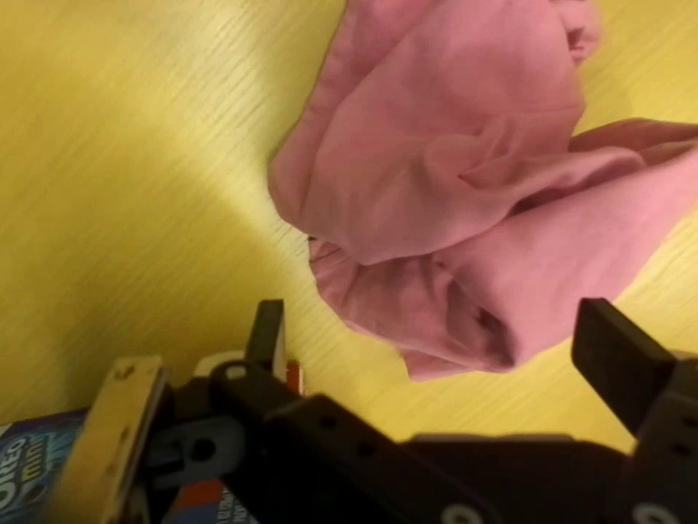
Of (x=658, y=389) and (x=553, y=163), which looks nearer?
(x=658, y=389)

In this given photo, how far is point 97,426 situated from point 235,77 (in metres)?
0.23

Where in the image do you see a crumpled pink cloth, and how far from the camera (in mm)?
(454, 167), 219 mm

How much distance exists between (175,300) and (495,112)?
0.709 feet

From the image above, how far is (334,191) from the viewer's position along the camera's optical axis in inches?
9.26

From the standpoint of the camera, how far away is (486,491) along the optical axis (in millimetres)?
82

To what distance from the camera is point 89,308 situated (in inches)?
12.97

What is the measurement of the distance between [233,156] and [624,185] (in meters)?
0.20

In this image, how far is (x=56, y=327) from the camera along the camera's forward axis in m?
0.33

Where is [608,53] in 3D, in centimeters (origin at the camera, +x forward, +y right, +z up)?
(29.7, 14.2, 11.5)

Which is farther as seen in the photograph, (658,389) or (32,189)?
(32,189)

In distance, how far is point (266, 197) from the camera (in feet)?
1.03

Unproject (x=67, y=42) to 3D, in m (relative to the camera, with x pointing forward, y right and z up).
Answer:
(0.276, -0.147, 0.115)

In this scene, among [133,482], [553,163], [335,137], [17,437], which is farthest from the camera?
[17,437]

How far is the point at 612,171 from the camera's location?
0.685 ft

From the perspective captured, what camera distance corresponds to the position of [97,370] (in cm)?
34.5

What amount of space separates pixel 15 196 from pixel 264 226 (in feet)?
0.47

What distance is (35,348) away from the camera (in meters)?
0.34
